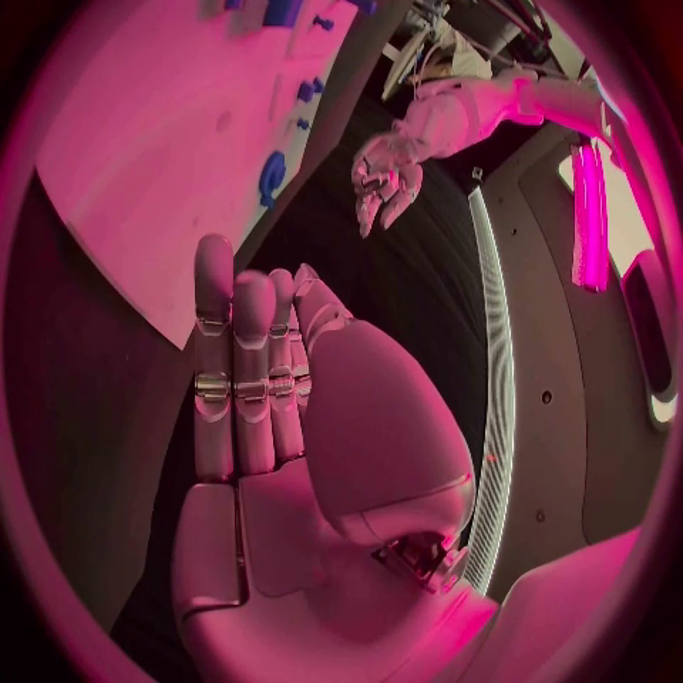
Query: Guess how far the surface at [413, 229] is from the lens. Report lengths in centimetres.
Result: 119.7 centimetres
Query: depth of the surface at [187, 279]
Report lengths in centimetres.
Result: 18.0 centimetres
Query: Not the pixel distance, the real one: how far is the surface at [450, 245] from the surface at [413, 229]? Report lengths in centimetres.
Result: 56.1 centimetres
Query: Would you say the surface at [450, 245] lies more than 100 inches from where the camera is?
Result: No
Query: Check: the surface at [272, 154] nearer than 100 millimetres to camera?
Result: No
